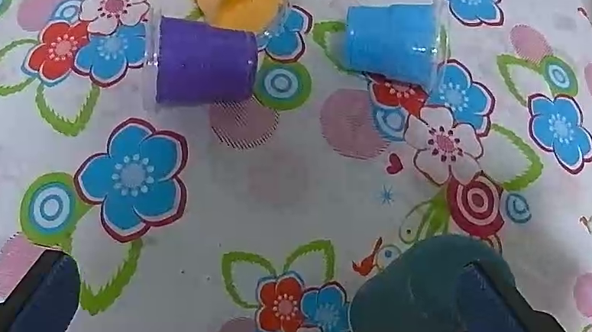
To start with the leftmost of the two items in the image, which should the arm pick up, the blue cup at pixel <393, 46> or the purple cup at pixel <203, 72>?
the purple cup

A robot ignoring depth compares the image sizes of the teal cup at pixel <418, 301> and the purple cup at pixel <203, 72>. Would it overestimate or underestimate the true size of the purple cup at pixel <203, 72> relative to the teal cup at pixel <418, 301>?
underestimate

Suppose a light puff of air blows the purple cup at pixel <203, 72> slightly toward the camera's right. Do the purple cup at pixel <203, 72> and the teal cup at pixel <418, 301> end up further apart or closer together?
closer together

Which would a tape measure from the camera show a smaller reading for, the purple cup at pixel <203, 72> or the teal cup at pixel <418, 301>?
the teal cup

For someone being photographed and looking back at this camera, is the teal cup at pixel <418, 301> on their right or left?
left

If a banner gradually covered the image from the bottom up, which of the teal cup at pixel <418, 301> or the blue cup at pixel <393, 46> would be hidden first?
the teal cup

